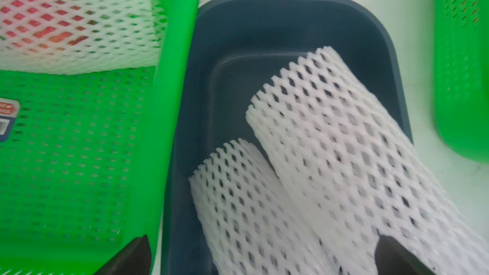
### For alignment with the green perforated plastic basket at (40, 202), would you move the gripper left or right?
Hmm, left.

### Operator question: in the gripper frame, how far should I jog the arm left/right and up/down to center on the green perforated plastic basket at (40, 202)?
It's 18 centimeters left and 6 centimeters down in the gripper's frame.

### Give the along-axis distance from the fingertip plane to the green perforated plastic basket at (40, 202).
8 centimeters ahead.

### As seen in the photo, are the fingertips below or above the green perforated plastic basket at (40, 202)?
In the photo, the fingertips are below the green perforated plastic basket at (40, 202).

